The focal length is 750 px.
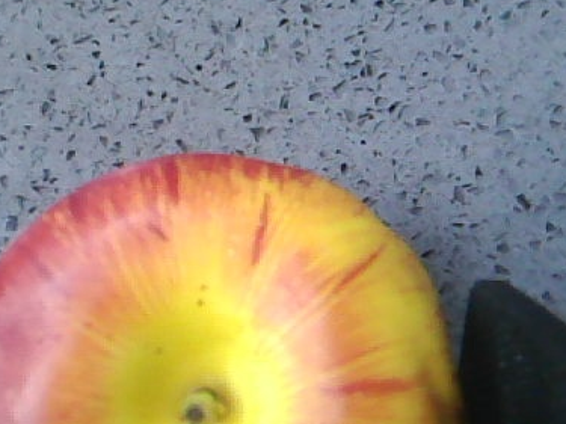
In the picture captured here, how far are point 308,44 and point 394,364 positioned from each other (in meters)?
0.09

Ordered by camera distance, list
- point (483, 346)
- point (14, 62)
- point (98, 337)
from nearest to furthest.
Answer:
point (98, 337) → point (483, 346) → point (14, 62)

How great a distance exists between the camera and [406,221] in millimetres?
152

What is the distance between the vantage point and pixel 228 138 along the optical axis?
0.499ft

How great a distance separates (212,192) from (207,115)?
0.210 ft

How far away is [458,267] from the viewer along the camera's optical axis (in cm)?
15.0

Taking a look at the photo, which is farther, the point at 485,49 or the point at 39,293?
the point at 485,49

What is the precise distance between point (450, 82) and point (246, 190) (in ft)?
0.26

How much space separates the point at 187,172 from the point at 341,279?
2.4 centimetres

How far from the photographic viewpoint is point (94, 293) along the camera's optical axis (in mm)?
87

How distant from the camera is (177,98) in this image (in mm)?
153

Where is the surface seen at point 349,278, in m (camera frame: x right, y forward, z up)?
(0.008, 0.088, -0.008)

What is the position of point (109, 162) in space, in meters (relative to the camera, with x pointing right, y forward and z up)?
(-0.036, 0.150, 0.010)

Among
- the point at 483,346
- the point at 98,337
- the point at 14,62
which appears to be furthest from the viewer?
the point at 14,62

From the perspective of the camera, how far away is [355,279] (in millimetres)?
89

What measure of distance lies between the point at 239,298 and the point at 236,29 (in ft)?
0.28

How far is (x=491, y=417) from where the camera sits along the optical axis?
4.11 inches

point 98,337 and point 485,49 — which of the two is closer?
point 98,337

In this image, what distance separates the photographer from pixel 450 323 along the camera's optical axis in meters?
0.15

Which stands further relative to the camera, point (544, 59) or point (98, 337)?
point (544, 59)

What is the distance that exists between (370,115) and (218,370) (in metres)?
0.08

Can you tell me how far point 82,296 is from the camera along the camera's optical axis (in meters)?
0.09

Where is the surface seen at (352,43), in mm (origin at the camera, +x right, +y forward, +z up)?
(15, 157, 36)
